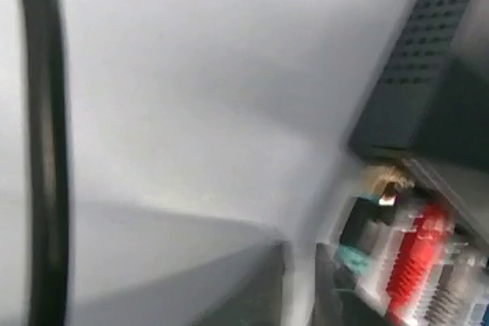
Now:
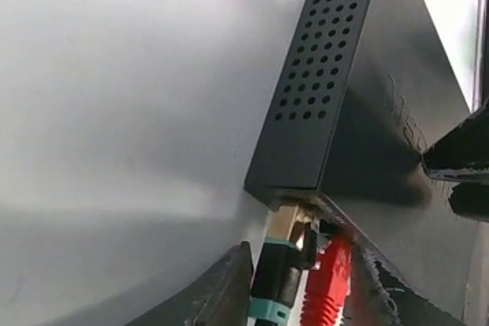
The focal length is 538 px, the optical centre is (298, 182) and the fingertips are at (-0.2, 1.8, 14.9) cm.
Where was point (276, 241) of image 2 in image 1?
[363, 196]
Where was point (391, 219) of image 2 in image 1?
out of view
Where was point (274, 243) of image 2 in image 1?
[362, 197]
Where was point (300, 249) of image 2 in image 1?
[385, 207]
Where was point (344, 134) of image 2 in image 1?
[445, 102]
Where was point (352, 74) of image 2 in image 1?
[458, 44]
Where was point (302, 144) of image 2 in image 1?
[398, 107]
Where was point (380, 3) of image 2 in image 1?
out of view
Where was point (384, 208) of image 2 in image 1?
[483, 181]
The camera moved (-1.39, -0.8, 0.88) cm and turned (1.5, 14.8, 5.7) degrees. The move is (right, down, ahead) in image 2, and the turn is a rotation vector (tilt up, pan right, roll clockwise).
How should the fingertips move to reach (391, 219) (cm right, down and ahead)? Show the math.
Match in image 1: out of view, so can't triangulate
Depth by eye ≈ 18.1 cm
Right of the camera = (x - centre x) · depth / focal length = (391 - 298) · 18.1 / 538 = 3.1 cm
Down from the camera = (y - centre y) · depth / focal length = (219 - 182) · 18.1 / 538 = 1.2 cm
Offset = (right, down, depth) - fingertips = (3.1, 1.2, 18.1) - (-0.2, 1.8, 14.9) = (3.3, -0.6, 3.2) cm
Between the fingers? no
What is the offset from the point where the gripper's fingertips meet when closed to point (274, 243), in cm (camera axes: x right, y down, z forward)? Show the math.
Match in image 1: (362, 197)
Lens distortion: small
Corrected for the turn = (362, 197) rotated by (-1.5, -14.8, -5.7) degrees = (224, 212)
Parallax in x = 224 - 274 = -50 px
Pixels from centre = 224 - 298 = -74 px
Depth = (focal length · move right - pixels from centre · move ahead) / parallax = (538 · (-1.39) - (-74) · 0.88) / (-50) = (-747.82 - (-65.12)) / (-50) = -682.7 / (-50) = 13.7 cm
Right of the camera = (x - centre x) · depth / focal length = (274 - 298) · 13.7 / 538 = -0.6 cm
Down from the camera = (y - centre y) · depth / focal length = (243 - 182) · 13.7 / 538 = 1.6 cm
Offset = (right, down, depth) - fingertips = (-0.6, 1.6, 13.7) - (-0.2, 1.8, 14.9) = (-0.4, -0.2, -1.2) cm
Between the fingers? maybe
